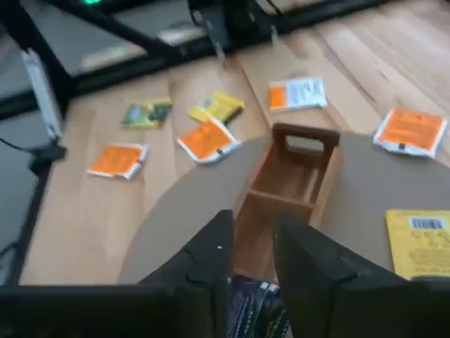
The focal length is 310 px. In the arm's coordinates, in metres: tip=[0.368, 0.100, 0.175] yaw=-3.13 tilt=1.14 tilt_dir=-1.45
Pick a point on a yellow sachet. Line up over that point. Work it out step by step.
Yellow sachet: at (433, 252)
Spot straight below the gripper: (286, 327)
Gap right in the image ≈ 0.131 m
Gap up in the image ≈ 0.069 m
Image right, in the arm's axes = (cos(yaw), sin(yaw)) = (cos(-3.13), sin(-3.13)) = (-1.000, -0.012)
Image up, in the arm's axes = (-sin(yaw), cos(yaw)) = (0.012, -1.000)
Move = gap right · image right + gap up · image up = 0.131 · (-1.000, -0.012) + 0.069 · (0.012, -1.000) = (-0.130, -0.071) m
Target = tip + move = (0.368, 0.100) + (-0.130, -0.071) = (0.238, 0.029) m
Length of the move = √((-0.130)² + (-0.071)²) = 0.148 m
Lined up before the move (within 0.02 m)? 0.148 ≥ 0.02, so no
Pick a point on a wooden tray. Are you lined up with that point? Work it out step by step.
Wooden tray: at (296, 169)
Spot straight below the gripper: (286, 327)
Gap right in the image ≈ 0.030 m
Gap up in the image ≈ 0.176 m
Image right, in the arm's axes = (cos(yaw), sin(yaw)) = (cos(-3.13), sin(-3.13)) = (-1.000, -0.012)
Image up, in the arm's axes = (-sin(yaw), cos(yaw)) = (0.012, -1.000)
Move = gap right · image right + gap up · image up = 0.030 · (-1.000, -0.012) + 0.176 · (0.012, -1.000) = (-0.028, -0.176) m
Target = tip + move = (0.368, 0.100) + (-0.028, -0.176) = (0.340, -0.076) m
Length of the move = √((-0.028)² + (-0.176)²) = 0.178 m
Lined up (within 0.02 m)? 0.178 ≥ 0.02, so no
